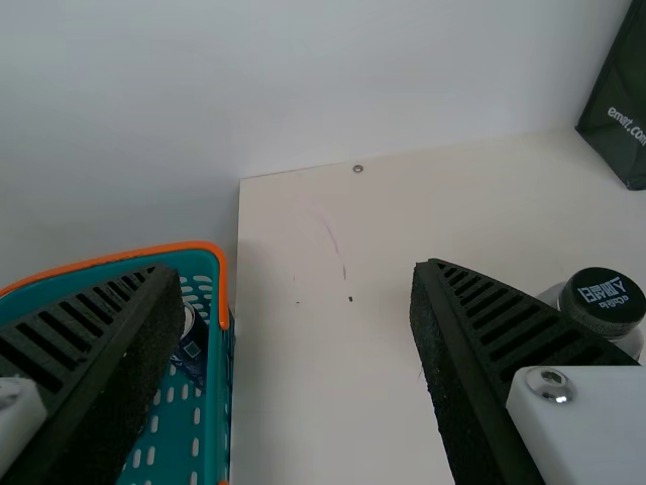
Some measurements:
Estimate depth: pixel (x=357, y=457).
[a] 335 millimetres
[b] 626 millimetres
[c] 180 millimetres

a

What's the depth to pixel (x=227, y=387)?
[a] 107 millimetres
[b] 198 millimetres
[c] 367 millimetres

c

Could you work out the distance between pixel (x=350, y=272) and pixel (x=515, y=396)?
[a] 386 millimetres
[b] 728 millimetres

a

